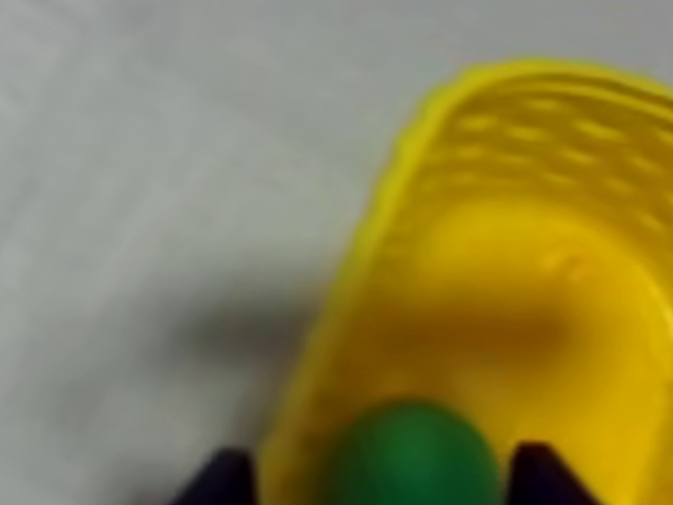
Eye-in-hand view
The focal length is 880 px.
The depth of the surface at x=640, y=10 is 37.2 centimetres.
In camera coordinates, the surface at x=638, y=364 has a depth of 34.5 centimetres.
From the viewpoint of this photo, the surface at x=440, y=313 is 34.0 centimetres away.
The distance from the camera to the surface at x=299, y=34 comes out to 35.4 centimetres.
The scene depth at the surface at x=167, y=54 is 34.7 centimetres.
